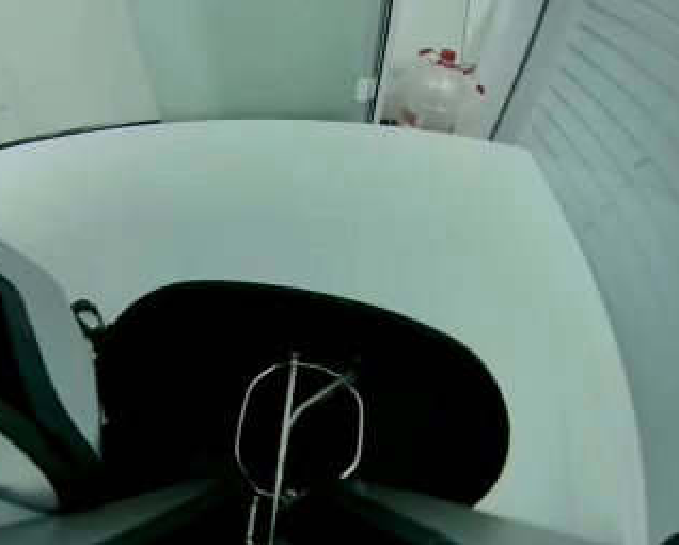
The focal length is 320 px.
- the spot at (566, 426) z distance from camera: 5.8 in
- the spot at (509, 289) depth (from camera): 7.6 in
- the spot at (210, 52) observed depth: 39.6 in
- viewer distance to the spot at (30, 187): 8.8 in
